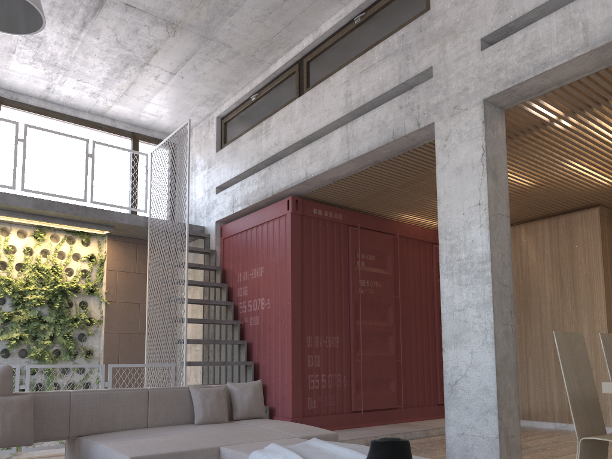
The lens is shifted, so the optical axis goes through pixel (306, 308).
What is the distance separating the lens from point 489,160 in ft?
14.8

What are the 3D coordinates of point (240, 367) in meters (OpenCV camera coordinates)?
(-0.93, 0.84, 7.47)

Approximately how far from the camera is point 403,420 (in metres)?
7.86

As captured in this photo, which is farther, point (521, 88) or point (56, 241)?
point (56, 241)

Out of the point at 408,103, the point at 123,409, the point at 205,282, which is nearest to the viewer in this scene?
the point at 123,409

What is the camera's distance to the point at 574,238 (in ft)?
25.3

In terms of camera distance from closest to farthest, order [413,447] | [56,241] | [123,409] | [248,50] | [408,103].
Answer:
1. [123,409]
2. [408,103]
3. [413,447]
4. [248,50]
5. [56,241]

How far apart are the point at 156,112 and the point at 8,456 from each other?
5737 mm

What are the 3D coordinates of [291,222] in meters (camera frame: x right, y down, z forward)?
(-0.19, -1.13, 6.87)

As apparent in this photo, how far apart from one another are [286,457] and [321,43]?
18.1 feet

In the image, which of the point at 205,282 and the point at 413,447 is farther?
the point at 205,282

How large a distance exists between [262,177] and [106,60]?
2627mm

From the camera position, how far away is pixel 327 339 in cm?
712

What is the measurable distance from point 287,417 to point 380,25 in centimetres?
470

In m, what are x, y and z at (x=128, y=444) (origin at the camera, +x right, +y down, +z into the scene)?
(-1.21, 0.93, 3.55)

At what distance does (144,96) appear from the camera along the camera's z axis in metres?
8.11

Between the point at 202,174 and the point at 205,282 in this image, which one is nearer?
the point at 205,282

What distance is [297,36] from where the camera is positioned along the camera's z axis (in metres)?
6.64

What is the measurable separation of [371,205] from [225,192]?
7.53 feet

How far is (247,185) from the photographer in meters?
7.60

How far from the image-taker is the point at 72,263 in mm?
8232

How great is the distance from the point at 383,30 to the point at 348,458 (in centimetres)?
487

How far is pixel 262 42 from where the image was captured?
6.77 m
